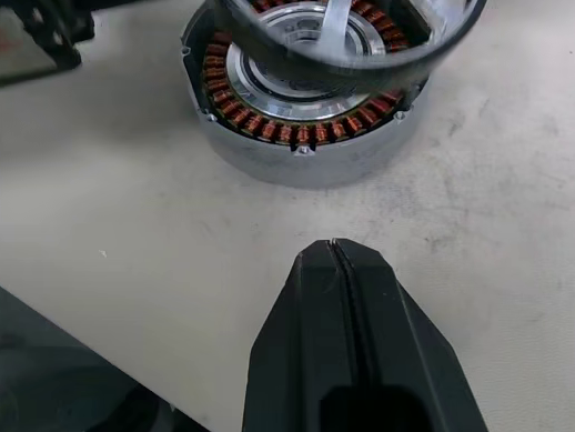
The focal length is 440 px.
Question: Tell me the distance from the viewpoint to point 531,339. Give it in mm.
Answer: 133 mm

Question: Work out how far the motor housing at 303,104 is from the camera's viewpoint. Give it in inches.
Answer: 5.8 in

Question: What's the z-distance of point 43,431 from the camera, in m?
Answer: 0.345 m

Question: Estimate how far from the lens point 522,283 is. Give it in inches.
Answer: 5.5 in

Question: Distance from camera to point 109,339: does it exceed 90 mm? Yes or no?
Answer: yes

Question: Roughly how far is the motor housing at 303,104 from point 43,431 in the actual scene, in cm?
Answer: 34.9 cm

